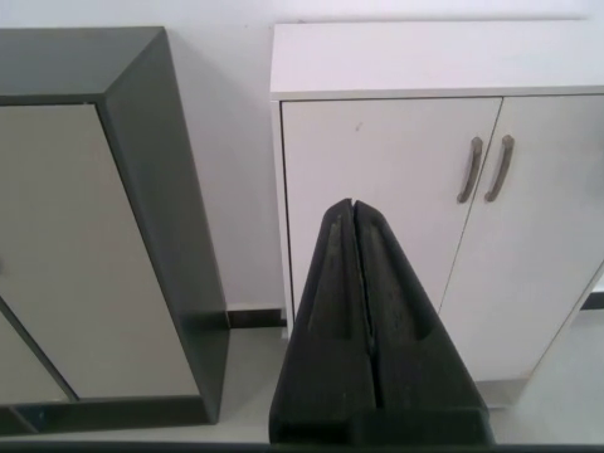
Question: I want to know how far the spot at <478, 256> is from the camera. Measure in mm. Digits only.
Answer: 578

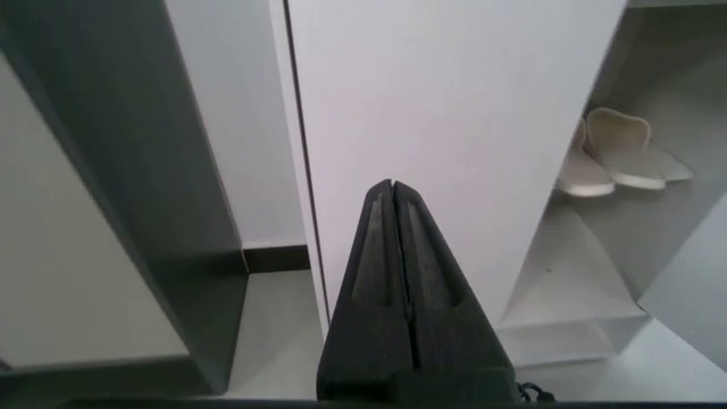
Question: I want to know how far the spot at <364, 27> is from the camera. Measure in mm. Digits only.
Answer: 256

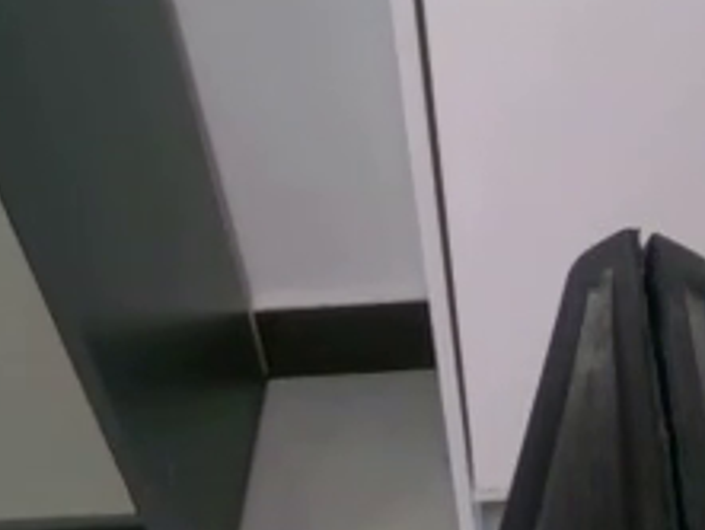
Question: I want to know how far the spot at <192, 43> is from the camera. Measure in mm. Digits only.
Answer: 710

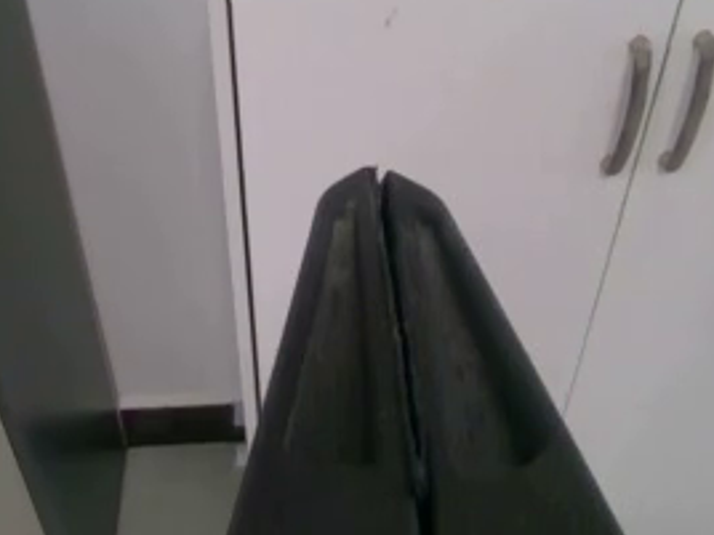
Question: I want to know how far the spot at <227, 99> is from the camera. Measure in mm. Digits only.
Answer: 470

